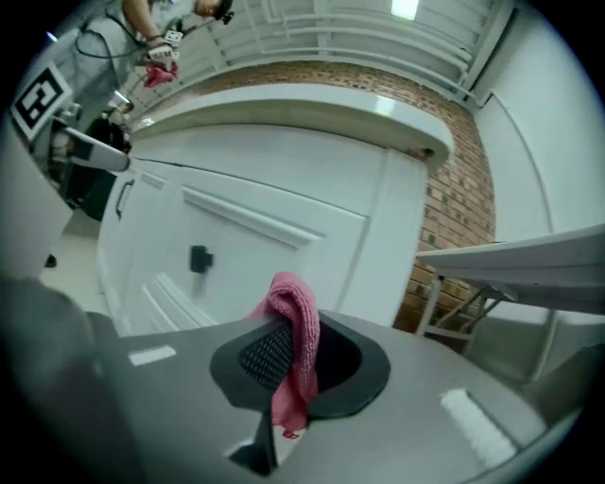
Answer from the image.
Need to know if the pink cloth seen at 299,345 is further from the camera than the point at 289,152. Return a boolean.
False
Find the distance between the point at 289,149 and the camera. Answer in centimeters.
Approx. 14.8 cm
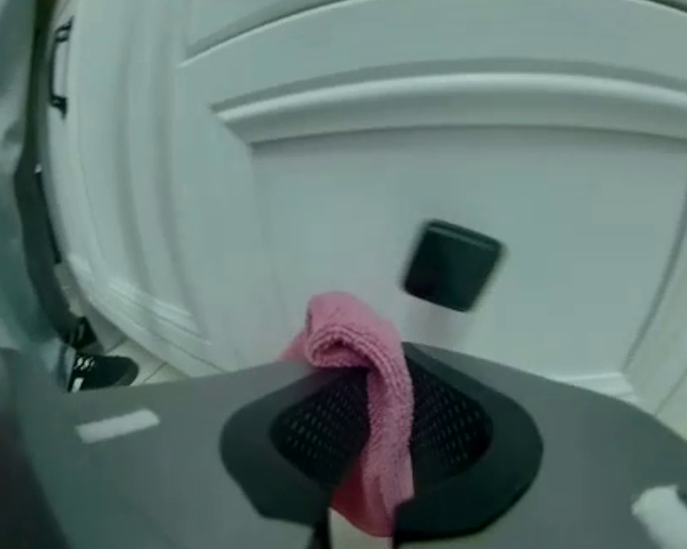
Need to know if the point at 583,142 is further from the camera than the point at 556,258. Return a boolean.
False
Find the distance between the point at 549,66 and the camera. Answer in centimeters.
Approx. 4.6 cm
